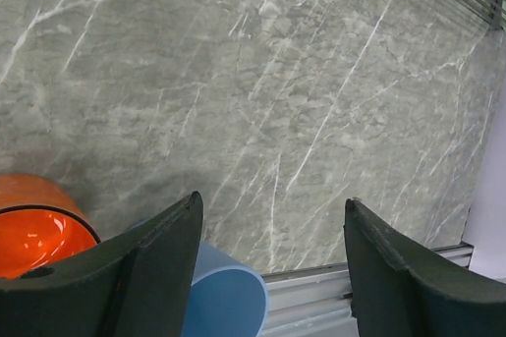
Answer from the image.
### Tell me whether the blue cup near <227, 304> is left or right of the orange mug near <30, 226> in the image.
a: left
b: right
b

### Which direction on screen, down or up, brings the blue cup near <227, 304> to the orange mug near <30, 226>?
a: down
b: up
b

